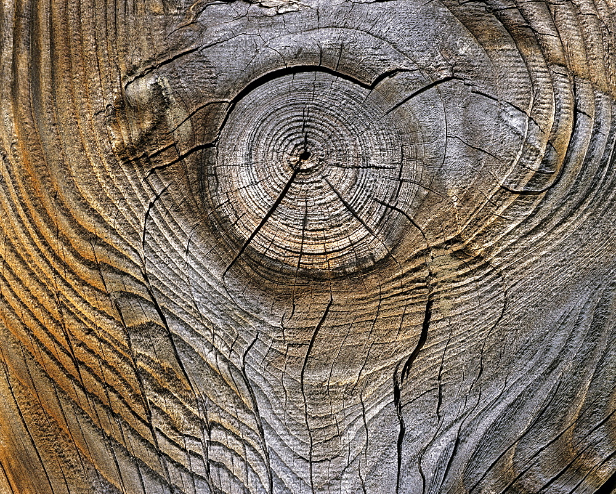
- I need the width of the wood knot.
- 4.2 centimeters
